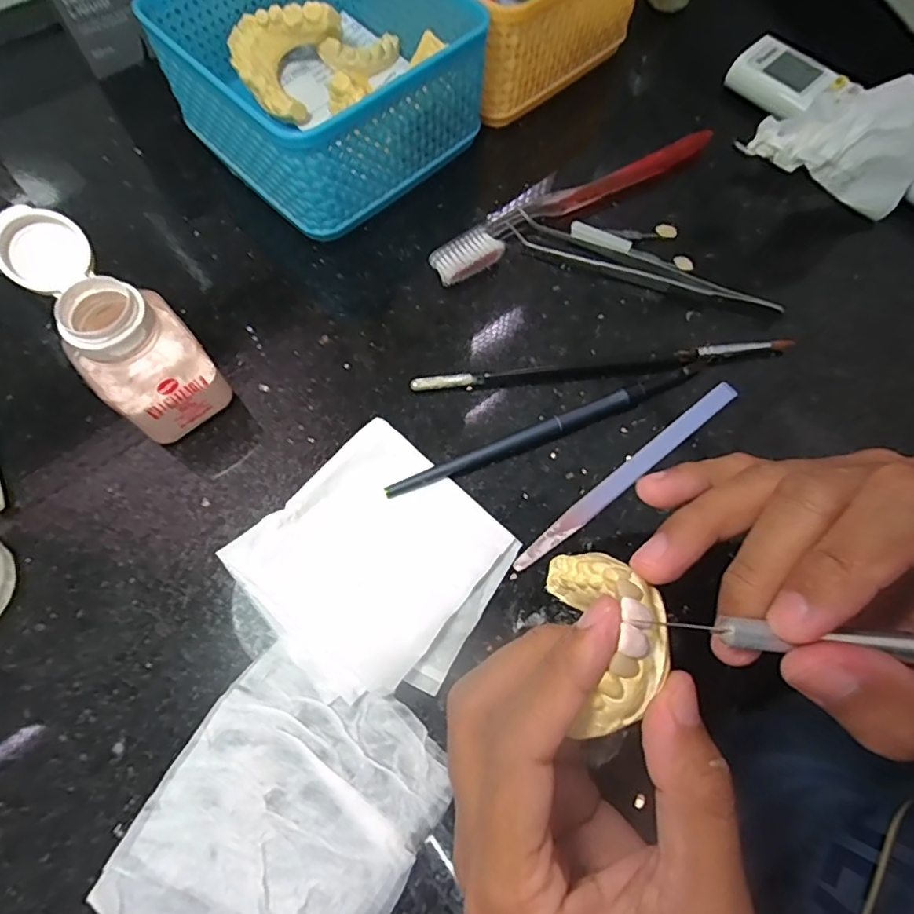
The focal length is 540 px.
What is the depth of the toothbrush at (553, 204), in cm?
29.4
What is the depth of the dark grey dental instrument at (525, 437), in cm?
24.8
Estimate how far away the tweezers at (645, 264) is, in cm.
28.2
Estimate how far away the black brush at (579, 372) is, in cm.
26.2
